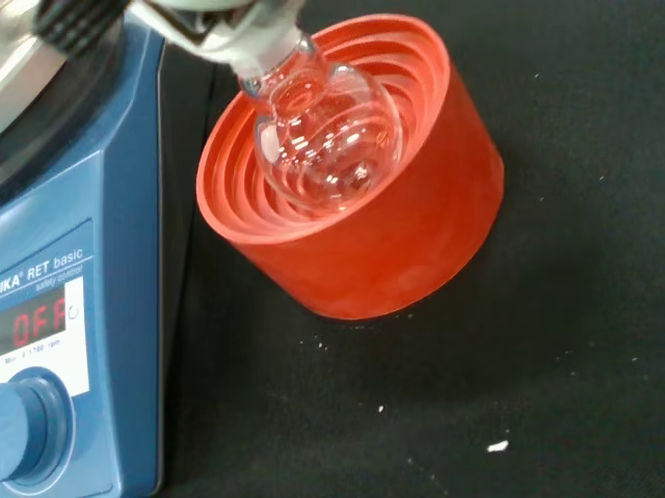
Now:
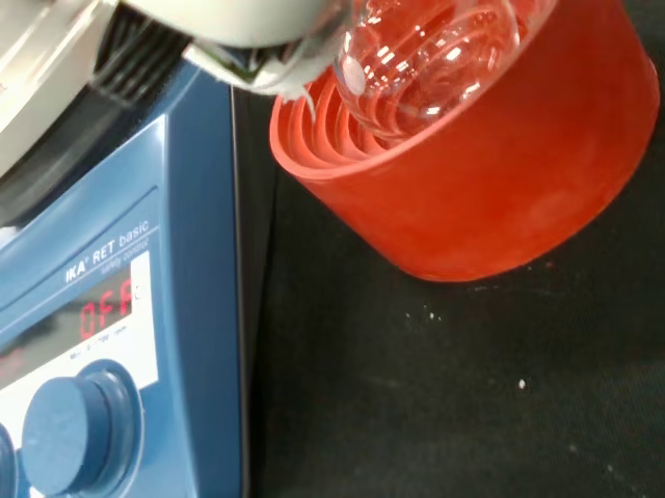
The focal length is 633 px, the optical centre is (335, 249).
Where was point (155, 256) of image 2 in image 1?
[88, 282]
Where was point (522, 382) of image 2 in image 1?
[381, 407]
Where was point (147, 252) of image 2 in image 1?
[81, 277]
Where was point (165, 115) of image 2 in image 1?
[100, 151]
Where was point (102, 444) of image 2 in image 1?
[40, 442]
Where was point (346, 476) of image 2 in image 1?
[243, 471]
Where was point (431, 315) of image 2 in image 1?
[320, 345]
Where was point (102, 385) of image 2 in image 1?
[37, 390]
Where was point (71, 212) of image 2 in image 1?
[6, 227]
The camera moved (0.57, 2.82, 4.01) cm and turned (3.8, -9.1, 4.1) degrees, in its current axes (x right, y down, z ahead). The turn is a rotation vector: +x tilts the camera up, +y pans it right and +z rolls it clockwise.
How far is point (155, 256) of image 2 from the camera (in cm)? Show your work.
Match in image 1: (88, 282)
Lens distortion: small
Corrected for the turn = (88, 282) rotated by (-3.8, 9.1, -4.1) degrees = (201, 335)
Disparity in y = 335 - 256 = 79 px
Pixels from centre = 335 - 249 = 86 px
Depth = (focal length · move down - pixels from centre · move ahead) / disparity = (633 · 2.82 - 86 · 4.01) / 79 = (1785.06 - 344.86) / 79 = 1440.2 / 79 = 18.2 cm
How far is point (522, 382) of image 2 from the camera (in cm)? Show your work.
Match in image 1: (381, 407)
Lens distortion: small
Corrected for the turn = (381, 407) rotated by (-3.8, 9.1, -4.1) degrees = (499, 450)
Disparity in y = 450 - 382 = 68 px
Pixels from centre = 450 - 249 = 201 px
Depth = (focal length · move down - pixels from centre · move ahead) / disparity = (633 · 2.82 - 201 · 4.01) / 68 = (1785.06 - 806.01) / 68 = 979.05 / 68 = 14.4 cm
